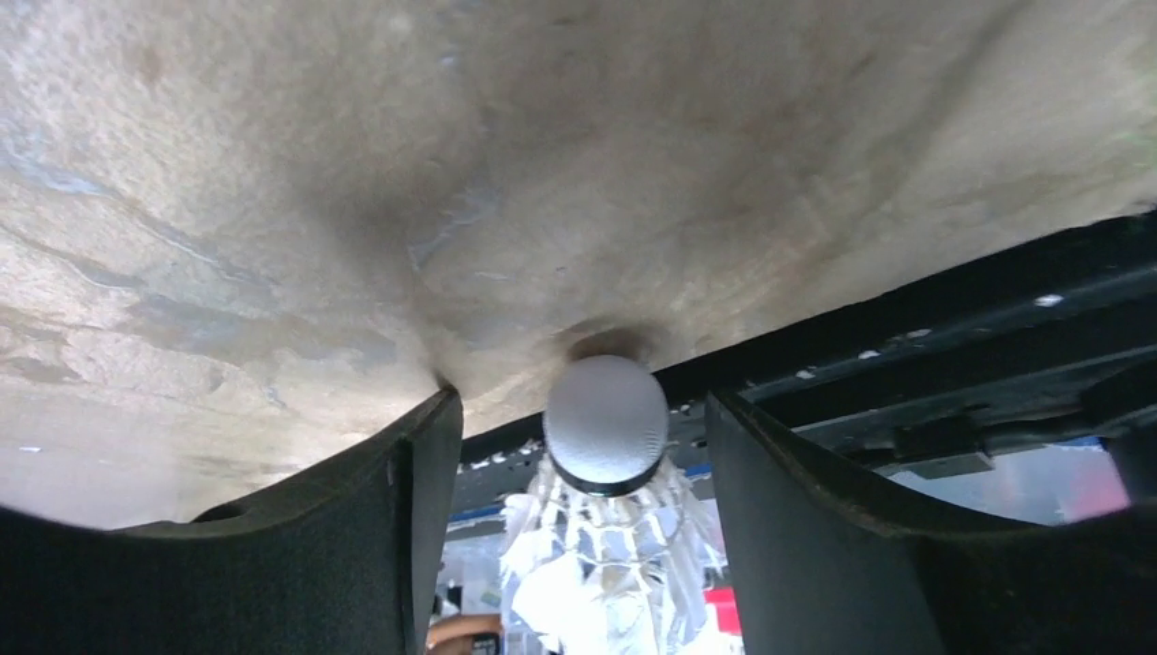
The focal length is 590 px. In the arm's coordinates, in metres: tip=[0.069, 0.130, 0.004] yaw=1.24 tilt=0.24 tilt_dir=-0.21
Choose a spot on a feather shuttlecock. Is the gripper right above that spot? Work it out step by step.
Feather shuttlecock: at (605, 425)
Going straight down, the gripper lands at: (582, 397)
Gap right in the image ≈ 0.004 m
Gap up in the image ≈ 0.029 m (as if seen from straight overhead; perspective puts the point's pixel below the landing spot)
Image right, in the arm's axes = (cos(yaw), sin(yaw)) = (cos(1.24), sin(1.24)) = (0.325, 0.946)
Image up, in the arm's axes = (-sin(yaw), cos(yaw)) = (-0.946, 0.325)
Move = gap right * image right + gap up * image up = 0.004 * (0.325, 0.946) + 0.029 * (-0.946, 0.325) = (-0.026, 0.013) m
Target = tip + move = (0.069, 0.130) + (-0.026, 0.013) = (0.043, 0.143) m
Distance to move = sqrt((-0.026)^2 + 0.013^2) = 0.029 m
Lined up (within 0.02 m)? 0.029 >= 0.02, so no
